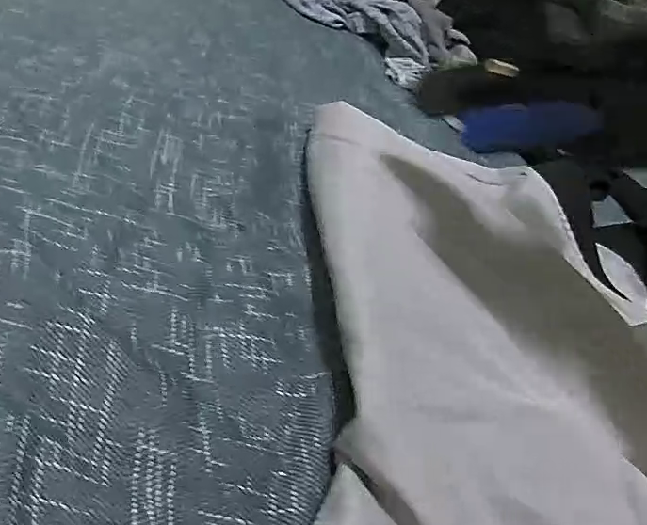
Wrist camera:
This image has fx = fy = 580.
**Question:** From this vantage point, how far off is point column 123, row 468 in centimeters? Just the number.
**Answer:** 11.5

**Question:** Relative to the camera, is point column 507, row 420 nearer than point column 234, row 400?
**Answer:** no

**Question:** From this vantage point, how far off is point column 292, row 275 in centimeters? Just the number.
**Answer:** 19.3

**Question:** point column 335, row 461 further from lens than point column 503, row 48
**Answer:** no

